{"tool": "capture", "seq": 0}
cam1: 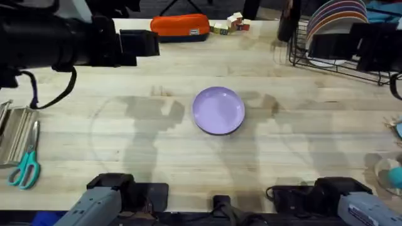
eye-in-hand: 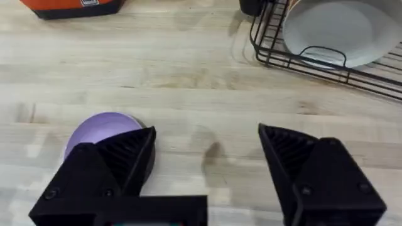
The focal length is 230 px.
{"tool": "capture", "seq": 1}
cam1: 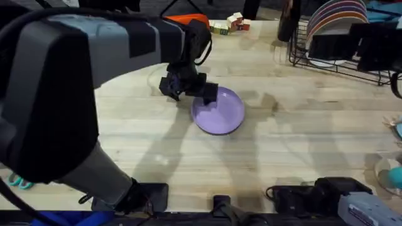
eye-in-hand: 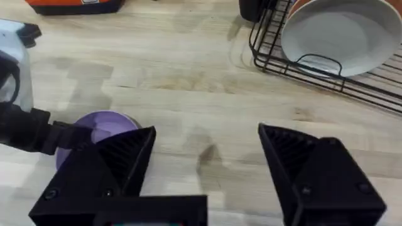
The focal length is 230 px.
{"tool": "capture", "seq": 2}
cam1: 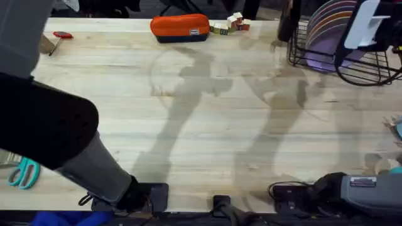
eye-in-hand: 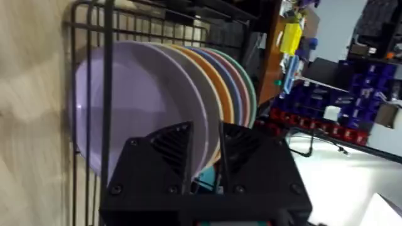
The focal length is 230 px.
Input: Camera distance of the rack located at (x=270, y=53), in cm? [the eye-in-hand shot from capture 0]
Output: 46.3
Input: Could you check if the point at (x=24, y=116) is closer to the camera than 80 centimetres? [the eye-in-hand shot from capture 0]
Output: Yep.
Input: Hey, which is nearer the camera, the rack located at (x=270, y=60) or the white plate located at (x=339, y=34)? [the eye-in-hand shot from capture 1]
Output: white plate
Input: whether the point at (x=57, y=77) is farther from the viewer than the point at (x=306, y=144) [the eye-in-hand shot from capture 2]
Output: Nope.
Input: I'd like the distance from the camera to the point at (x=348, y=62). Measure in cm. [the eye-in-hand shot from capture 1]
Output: 41.7
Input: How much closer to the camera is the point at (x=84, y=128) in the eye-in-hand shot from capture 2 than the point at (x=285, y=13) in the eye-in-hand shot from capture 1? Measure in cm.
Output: 23.0
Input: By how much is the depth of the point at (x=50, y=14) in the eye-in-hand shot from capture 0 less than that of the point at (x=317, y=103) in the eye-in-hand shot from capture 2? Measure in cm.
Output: 401.7
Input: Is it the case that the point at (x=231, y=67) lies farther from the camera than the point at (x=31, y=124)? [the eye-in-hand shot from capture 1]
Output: Yep.
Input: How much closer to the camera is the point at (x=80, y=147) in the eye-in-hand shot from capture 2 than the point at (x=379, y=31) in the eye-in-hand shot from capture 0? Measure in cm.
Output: 9.8
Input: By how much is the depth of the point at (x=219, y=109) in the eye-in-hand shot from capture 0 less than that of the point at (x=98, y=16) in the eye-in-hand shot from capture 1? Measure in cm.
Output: 8.7
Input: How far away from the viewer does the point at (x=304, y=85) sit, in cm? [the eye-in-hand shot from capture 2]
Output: 465.0
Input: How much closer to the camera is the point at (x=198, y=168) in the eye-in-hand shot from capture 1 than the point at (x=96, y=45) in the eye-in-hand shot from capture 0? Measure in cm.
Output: 9.1
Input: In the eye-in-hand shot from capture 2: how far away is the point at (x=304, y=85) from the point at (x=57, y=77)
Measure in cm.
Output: 494.0
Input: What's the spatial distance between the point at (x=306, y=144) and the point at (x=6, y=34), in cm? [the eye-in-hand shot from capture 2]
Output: 291.2
